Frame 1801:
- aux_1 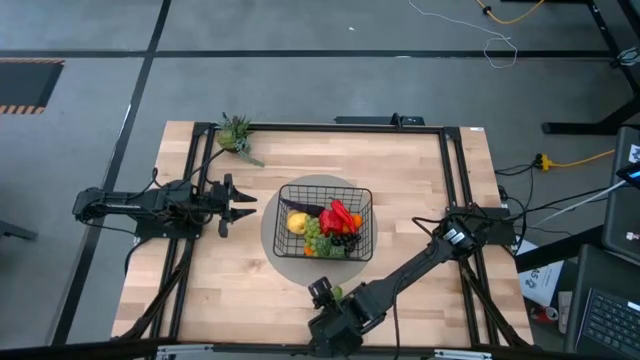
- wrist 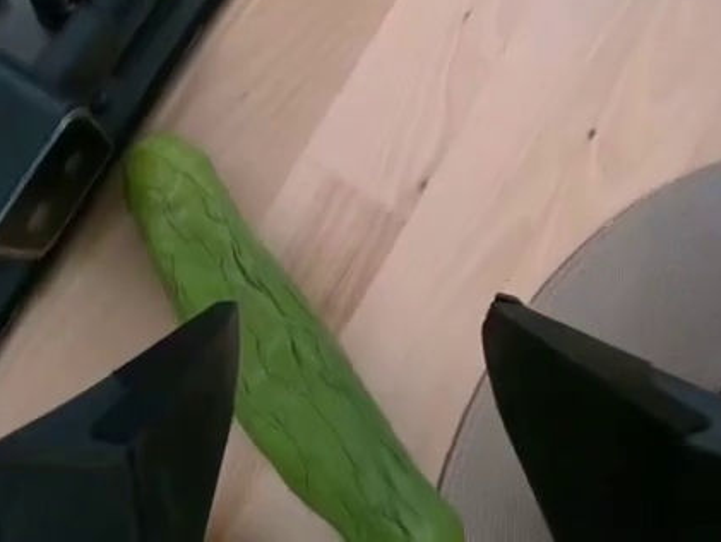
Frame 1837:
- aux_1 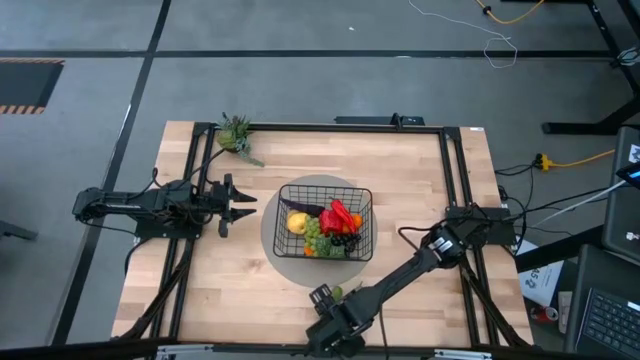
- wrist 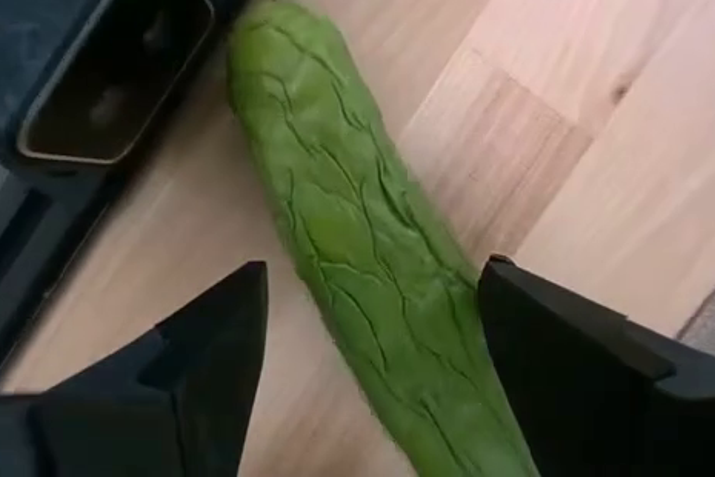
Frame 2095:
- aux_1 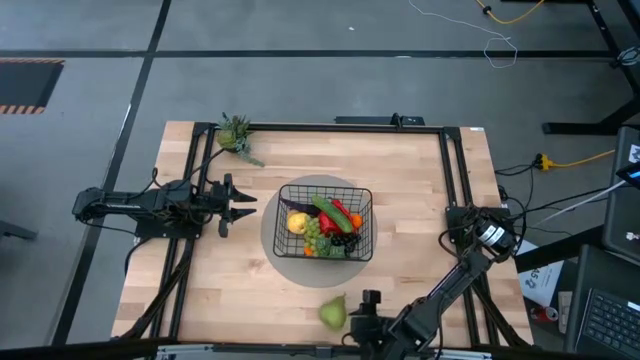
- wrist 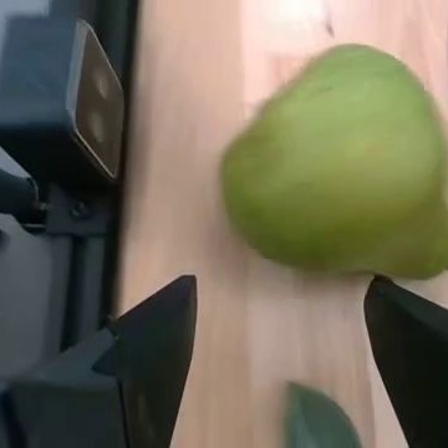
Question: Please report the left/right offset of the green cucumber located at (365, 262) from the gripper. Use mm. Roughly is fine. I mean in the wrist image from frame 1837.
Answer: Left: 5mm

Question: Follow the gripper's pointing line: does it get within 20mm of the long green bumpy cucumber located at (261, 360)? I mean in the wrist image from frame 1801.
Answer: No

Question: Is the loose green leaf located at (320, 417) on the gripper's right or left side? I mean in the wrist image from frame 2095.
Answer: Right

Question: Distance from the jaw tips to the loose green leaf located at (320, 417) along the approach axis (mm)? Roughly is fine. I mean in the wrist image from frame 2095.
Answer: About 13mm

